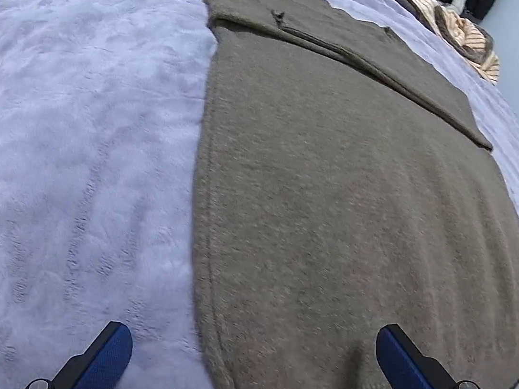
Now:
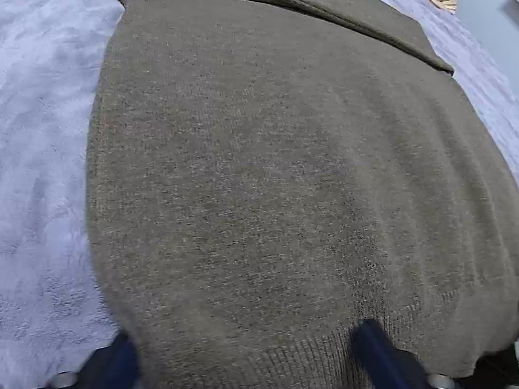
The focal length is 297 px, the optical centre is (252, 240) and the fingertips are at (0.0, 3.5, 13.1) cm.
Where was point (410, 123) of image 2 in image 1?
[459, 204]
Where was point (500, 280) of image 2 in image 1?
[511, 350]
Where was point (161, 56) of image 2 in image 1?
[263, 104]
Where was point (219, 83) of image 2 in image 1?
[315, 145]
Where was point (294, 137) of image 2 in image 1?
[376, 211]
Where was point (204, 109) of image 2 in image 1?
[305, 170]
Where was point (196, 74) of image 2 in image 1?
[295, 131]
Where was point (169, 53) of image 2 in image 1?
[270, 103]
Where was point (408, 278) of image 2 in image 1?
[446, 342]
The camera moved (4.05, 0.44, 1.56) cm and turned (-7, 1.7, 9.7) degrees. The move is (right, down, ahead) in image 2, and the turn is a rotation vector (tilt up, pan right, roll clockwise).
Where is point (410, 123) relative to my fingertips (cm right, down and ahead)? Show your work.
Same point in image 1: (459, 204)
Lens distortion: too large to triangulate
Estimated depth ≈ 19.1 cm
Right of the camera ≈ 12.1 cm
Down from the camera ≈ -9.0 cm
From the fingertips = (right, down, depth) - fingertips = (12.1, -9.0, 19.1) - (0.0, 3.5, 13.1) = (12.1, -12.5, 6.0) cm
Would closing now pinch that exact spot? no
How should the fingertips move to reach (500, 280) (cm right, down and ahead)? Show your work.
Same point in image 1: (511, 350)
Lens distortion: too large to triangulate
Estimated depth ≈ 16.8 cm
Right of the camera ≈ 19.1 cm
Down from the camera ≈ 3.0 cm
From the fingertips = (right, down, depth) - fingertips = (19.1, 3.0, 16.8) - (0.0, 3.5, 13.1) = (19.1, -0.5, 3.7) cm
Would closing now pinch that exact spot? no
